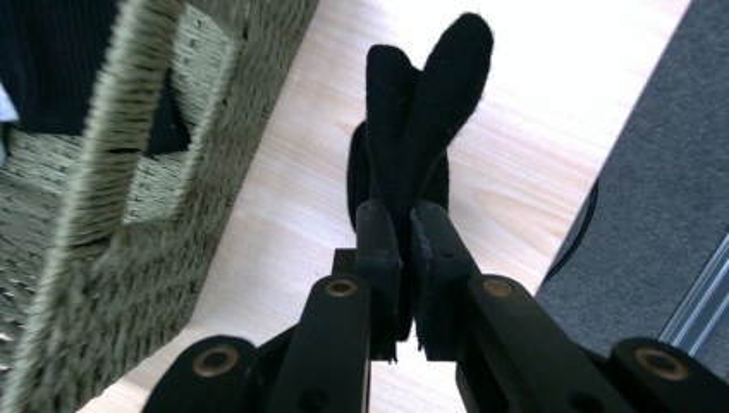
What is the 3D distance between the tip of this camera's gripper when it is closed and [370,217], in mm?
15

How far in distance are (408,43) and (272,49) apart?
75mm

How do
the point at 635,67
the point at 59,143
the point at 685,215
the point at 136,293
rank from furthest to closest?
the point at 685,215
the point at 59,143
the point at 635,67
the point at 136,293

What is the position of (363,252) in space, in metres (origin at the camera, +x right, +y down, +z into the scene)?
(0.000, 0.010, 0.081)

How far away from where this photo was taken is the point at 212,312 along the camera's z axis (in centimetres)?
23.4

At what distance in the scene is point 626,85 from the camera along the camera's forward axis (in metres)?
0.199

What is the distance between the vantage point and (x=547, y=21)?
198 mm

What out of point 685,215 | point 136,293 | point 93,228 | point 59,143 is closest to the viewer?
point 93,228

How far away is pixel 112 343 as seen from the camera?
0.157 m

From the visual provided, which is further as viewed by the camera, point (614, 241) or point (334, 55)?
point (614, 241)

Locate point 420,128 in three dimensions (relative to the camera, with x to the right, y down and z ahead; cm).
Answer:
(1.6, -2.2, 10.4)

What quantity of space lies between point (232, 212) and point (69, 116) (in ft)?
0.324

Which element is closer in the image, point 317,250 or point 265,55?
point 265,55

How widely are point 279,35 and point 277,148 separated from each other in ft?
0.208

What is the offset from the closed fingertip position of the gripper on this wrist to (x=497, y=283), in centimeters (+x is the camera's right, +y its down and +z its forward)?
(1.8, 0.9, -3.7)

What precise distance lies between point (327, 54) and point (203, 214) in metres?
0.110

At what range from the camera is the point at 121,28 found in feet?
0.323

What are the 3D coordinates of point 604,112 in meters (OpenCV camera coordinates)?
(0.131, -0.051, 0.201)

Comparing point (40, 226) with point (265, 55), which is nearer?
point (265, 55)

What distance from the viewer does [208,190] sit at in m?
0.181

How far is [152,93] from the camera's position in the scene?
0.376 feet

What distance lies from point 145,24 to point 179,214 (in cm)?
8.2

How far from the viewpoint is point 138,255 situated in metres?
0.145

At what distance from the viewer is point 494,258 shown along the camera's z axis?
21.6cm

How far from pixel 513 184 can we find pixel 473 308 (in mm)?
157

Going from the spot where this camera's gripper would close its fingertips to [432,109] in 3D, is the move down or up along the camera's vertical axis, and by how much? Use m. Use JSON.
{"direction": "up", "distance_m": 0.033}

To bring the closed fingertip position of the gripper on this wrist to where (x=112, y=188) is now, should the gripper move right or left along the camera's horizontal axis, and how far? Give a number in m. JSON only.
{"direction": "left", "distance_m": 0.087}
